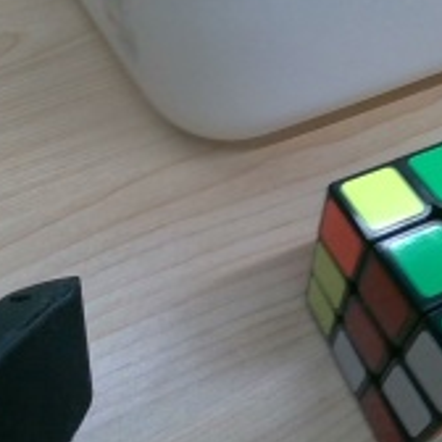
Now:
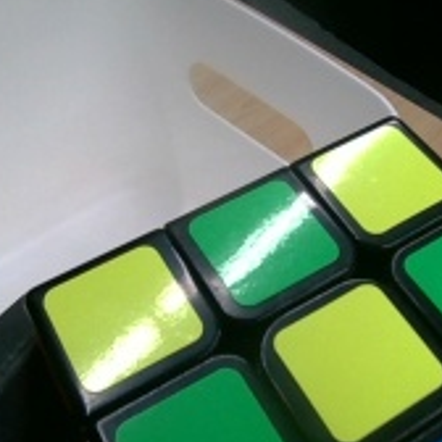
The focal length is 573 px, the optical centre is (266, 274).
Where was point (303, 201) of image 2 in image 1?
moved
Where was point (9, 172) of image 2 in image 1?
out of view
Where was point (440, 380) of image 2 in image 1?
moved
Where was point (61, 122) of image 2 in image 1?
out of view
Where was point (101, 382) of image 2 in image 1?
moved
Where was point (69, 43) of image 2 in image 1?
out of view
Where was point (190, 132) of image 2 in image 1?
out of view
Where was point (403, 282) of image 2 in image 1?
moved
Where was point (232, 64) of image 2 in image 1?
out of view
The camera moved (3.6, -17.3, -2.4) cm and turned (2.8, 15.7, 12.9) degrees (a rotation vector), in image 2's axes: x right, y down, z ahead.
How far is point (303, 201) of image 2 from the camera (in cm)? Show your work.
In image 1: it moved, so can't triangulate
Depth by eye: about 8.1 cm
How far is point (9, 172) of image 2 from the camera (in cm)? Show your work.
In image 1: out of view, so can't triangulate
Depth by eye: about 29.8 cm
